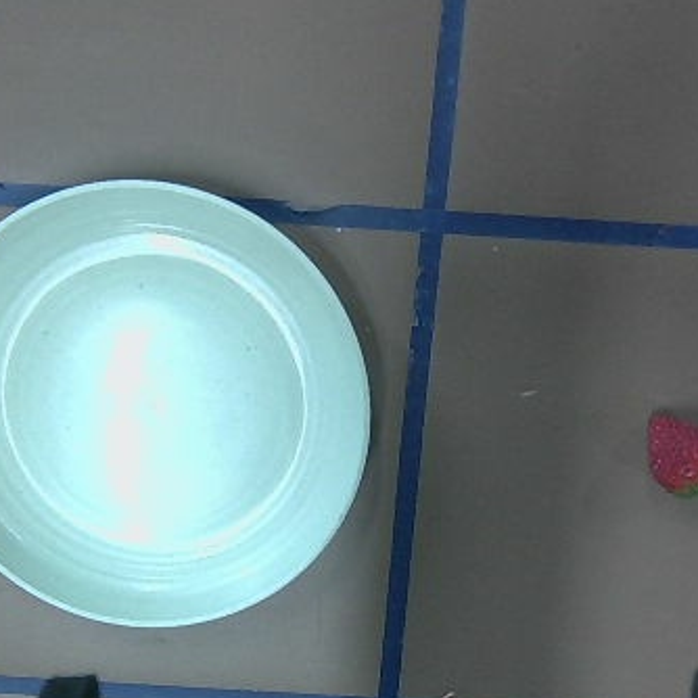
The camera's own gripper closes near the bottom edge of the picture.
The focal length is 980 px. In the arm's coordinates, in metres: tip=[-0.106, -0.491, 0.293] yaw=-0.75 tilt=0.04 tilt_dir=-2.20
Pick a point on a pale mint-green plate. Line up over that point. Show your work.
Pale mint-green plate: pixel (143, 391)
Where the gripper would land: (360, 392)
Error right in the image ≈ -0.096 m
Error up in the image ≈ -0.001 m
Image right, in the arm's axes = (cos(yaw), sin(yaw)) = (cos(-0.75), sin(-0.75)) = (0.732, -0.682)
Image up, in the arm's axes = (-sin(yaw), cos(yaw)) = (0.682, 0.732)
Move = error right × image right + error up × image up = -0.096 × (0.732, -0.682) + (-0.001) × (0.682, 0.732) = (-0.071, 0.065) m
New position = tip + move = (-0.106, -0.491) + (-0.071, 0.065) = (-0.177, -0.426) m
Distance to move = √((-0.071)² + 0.065²) = 0.096 m
Lined up already (within 0.02 m)? 0.096 ≥ 0.02, so no
